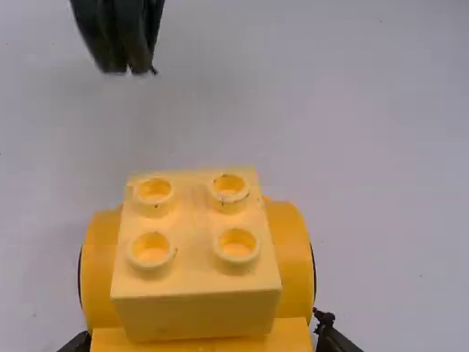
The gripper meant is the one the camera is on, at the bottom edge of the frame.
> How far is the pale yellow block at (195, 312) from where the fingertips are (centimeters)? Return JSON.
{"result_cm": 3.1}
